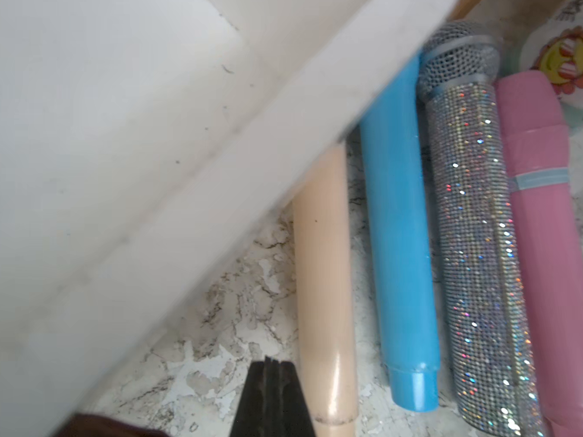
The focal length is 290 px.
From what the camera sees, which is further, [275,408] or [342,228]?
[342,228]

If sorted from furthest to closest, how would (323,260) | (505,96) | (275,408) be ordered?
(505,96) > (323,260) > (275,408)

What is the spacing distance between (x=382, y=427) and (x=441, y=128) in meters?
0.173

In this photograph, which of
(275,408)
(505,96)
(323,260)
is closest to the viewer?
(275,408)

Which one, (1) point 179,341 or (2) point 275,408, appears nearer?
(2) point 275,408

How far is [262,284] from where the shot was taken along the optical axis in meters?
0.187

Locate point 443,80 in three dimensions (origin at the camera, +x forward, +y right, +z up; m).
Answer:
(0.180, 0.090, 0.078)

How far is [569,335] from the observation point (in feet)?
0.568

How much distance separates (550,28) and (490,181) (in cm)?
10.7

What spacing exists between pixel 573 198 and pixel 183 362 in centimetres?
29.2

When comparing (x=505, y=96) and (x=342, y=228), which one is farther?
(x=505, y=96)

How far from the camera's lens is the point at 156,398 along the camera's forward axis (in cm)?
16.8

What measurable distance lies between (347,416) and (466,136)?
0.159m

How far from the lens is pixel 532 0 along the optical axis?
252 millimetres

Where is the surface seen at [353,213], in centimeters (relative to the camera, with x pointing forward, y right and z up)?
(20.2, 4.2, 0.3)

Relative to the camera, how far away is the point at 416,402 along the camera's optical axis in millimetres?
166

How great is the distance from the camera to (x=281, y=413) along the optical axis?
0.233 feet

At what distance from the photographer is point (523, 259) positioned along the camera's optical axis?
0.179 metres

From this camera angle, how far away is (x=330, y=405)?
6.13 inches

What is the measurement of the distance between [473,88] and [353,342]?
153mm

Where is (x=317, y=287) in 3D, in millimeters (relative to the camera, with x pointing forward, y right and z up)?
(162, 14, -36)

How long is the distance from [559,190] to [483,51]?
0.283 ft

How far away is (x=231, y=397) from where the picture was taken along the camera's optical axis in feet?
0.572
